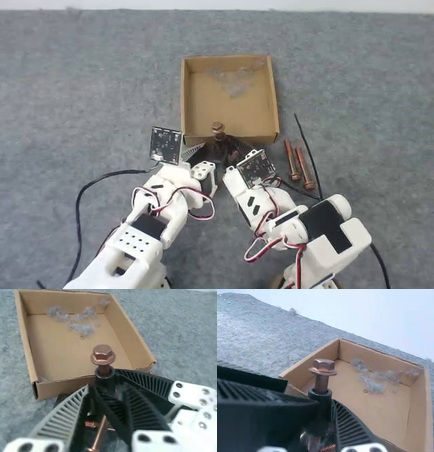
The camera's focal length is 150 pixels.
Operator: What's the camera depth reading for the bolt at (102,355) in centimeters? Roughly is fine.
Robot: 11
Operator: Where along the depth axis is the short black cylindrical sleeve at (104,372), counting from the camera in centimeters? Roughly is fine.
Robot: 12
Operator: What distance separates the bolt at (102,355) from the spot at pixel (143,423) in centimeters? Roughly is fine.
Robot: 5
Operator: Which of the spot at pixel (143,423) and the spot at pixel (172,392) is at the greater distance from the camera?
Robot: spot at pixel (172,392)
Operator: What's the depth to the spot at pixel (14,391) in centimeters? Roughly is fine.
Robot: 16
Operator: What's the range from the camera to the spot at pixel (148,420) in centimeters? Roughly is fine.
Robot: 8
Operator: Work out how far the spot at pixel (23,399) is from the short black cylindrical sleeve at (104,372). Report lengths in centimeters. Roughly is fine.
Robot: 10
Operator: How far away from the viewer does the spot at pixel (141,406) sit in centimeters? Roughly is fine.
Robot: 10
